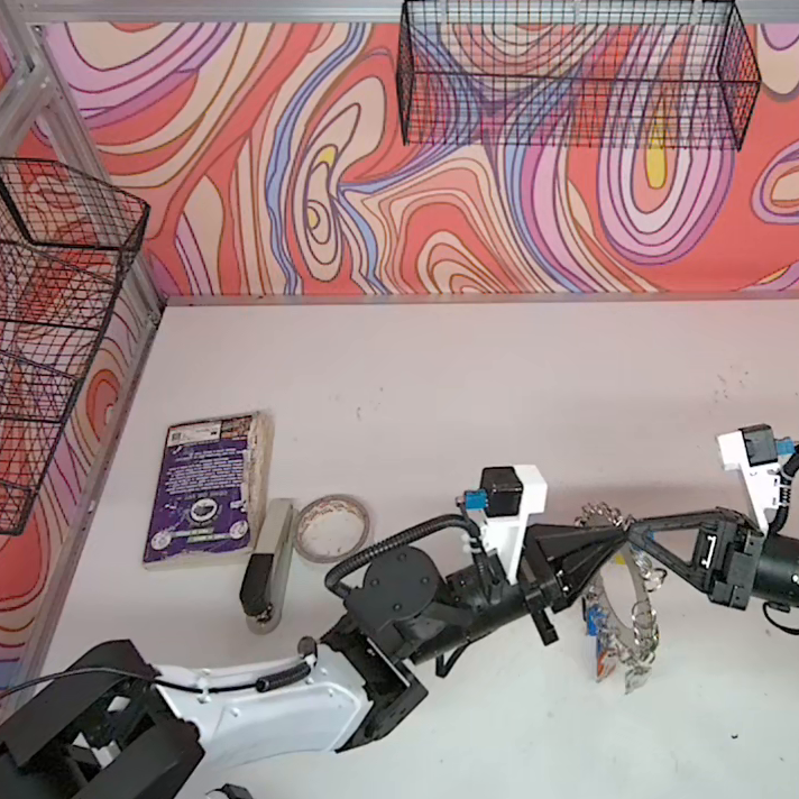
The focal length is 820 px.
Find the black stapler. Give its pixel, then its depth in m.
(262, 590), 0.865 m
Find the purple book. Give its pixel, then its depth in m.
(208, 505), 0.975 m
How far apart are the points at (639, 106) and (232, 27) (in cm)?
50.1
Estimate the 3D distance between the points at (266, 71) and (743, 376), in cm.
74.2
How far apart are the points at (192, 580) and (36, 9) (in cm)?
65.6
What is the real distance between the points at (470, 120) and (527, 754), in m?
0.751
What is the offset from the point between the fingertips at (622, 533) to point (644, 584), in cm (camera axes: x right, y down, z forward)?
1.7, 3.9, -1.7
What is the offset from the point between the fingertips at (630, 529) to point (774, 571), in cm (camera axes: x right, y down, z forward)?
11.3, 2.8, -4.0
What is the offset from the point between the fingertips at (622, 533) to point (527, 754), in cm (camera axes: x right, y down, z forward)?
-7.9, 24.7, 12.4
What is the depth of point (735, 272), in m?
1.264
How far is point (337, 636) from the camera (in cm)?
65.0
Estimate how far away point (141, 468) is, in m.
1.059
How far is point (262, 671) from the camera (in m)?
0.547
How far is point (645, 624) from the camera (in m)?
0.700
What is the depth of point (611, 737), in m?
0.843
